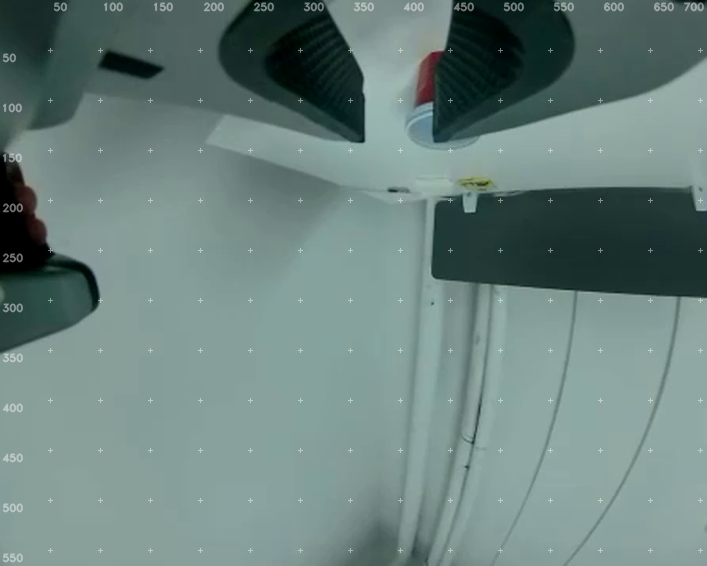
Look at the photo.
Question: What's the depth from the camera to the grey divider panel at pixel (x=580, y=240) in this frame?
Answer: Roughly 0.396 m

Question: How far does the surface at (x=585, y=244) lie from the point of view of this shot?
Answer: Roughly 0.388 m

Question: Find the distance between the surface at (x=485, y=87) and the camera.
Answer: Roughly 0.052 m

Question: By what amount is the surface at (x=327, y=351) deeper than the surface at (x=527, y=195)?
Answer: Roughly 0.334 m

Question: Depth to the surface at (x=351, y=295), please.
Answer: Roughly 0.864 m

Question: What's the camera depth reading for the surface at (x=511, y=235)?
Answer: Roughly 0.514 m

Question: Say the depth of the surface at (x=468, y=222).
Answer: Roughly 0.594 m

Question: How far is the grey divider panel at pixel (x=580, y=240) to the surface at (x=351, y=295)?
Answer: Roughly 0.719 m

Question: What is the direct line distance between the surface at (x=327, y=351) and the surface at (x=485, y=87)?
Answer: Roughly 0.829 m

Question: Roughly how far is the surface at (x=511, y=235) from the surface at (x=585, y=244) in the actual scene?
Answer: Roughly 0.185 m

